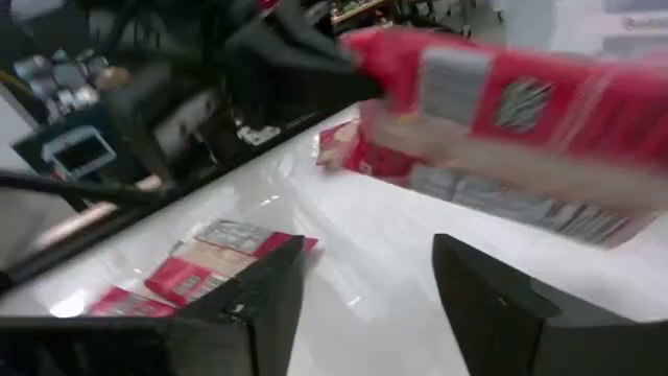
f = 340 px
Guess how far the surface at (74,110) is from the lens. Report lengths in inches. 79.7 in, roughly.
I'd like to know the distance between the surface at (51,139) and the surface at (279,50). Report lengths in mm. That's roughly 2447 mm.
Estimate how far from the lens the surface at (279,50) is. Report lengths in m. Its depth is about 0.180 m.
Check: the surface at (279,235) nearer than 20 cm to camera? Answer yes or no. No
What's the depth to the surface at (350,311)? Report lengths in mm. The surface at (350,311) sits about 234 mm away.
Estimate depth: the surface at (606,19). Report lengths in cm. 19.4 cm.
